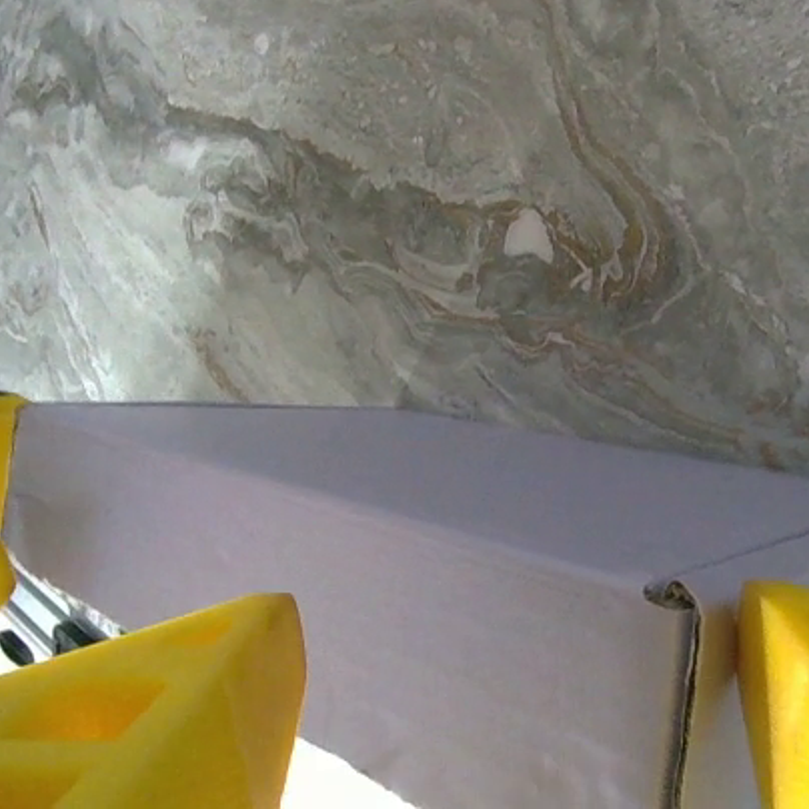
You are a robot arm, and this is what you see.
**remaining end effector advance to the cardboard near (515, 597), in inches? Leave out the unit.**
0.4

